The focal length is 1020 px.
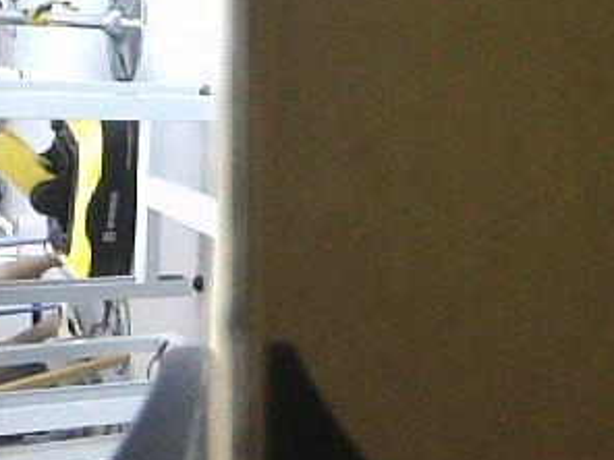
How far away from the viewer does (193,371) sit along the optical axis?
0.355 feet

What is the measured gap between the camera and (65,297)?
3.17 metres

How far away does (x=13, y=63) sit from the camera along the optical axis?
18.362 feet

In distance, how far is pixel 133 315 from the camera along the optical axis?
385.1 cm

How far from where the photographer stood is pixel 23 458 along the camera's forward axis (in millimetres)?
2094

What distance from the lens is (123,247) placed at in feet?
12.37

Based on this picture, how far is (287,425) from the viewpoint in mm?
97

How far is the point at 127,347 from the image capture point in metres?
3.34
